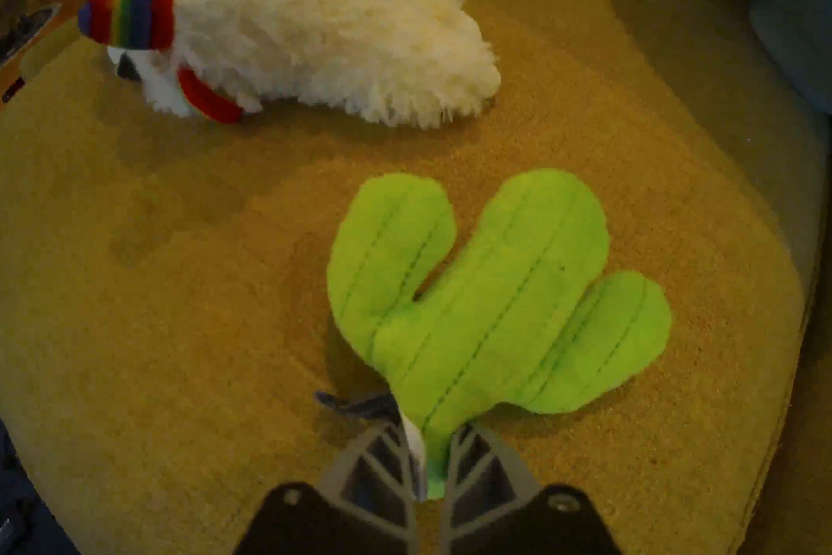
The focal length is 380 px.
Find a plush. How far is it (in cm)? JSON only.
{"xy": [517, 326], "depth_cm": 9.8}
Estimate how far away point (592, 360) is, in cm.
10.8
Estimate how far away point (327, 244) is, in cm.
14.2
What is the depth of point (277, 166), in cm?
15.4
